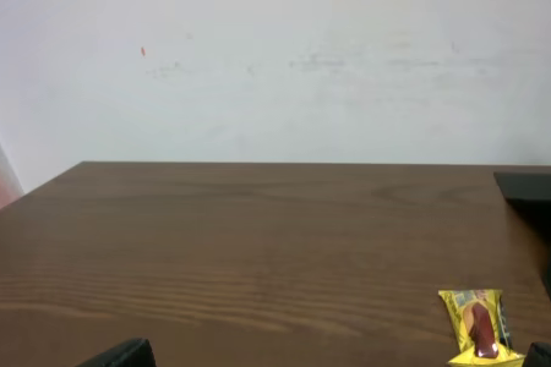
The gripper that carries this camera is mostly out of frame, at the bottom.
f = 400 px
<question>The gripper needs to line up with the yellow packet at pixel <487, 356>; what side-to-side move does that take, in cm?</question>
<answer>right by 10.4</answer>
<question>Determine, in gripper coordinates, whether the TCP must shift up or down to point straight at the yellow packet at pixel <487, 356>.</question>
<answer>down</answer>
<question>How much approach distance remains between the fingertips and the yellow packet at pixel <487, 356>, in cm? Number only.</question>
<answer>13.1</answer>
